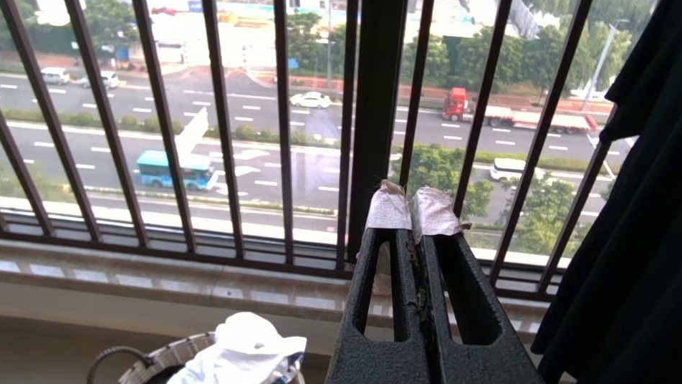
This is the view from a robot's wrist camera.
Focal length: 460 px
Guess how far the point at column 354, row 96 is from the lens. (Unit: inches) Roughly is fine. ~36 inches
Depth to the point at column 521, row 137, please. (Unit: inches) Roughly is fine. ~36 inches
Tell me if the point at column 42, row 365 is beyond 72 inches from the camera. No
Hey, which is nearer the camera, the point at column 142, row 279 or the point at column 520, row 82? The point at column 520, row 82
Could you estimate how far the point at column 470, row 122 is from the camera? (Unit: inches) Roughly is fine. ~35 inches
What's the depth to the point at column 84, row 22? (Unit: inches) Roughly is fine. ~37 inches
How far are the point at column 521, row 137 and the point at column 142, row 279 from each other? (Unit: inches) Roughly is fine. ~39 inches
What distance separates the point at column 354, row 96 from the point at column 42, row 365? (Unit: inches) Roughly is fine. ~46 inches
